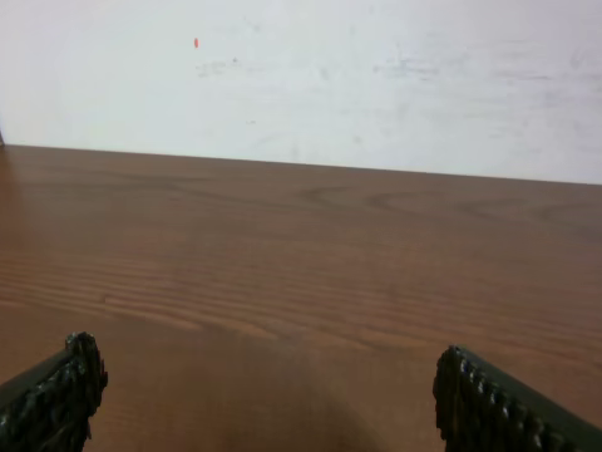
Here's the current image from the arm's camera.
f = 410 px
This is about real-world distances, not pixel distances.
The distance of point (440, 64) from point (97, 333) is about 19.8 inches.
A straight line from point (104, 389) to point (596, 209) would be 23.3 inches long.
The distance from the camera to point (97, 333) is 12.4 inches.
